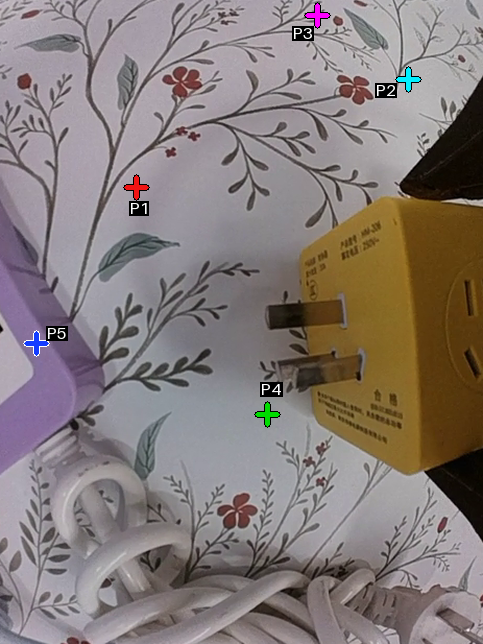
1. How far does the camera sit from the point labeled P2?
137 mm
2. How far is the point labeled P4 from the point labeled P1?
89 mm
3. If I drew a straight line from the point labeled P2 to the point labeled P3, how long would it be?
56 mm
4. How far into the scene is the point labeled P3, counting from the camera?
130 mm
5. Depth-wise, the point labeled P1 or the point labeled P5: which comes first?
the point labeled P5
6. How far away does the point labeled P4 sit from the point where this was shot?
117 mm
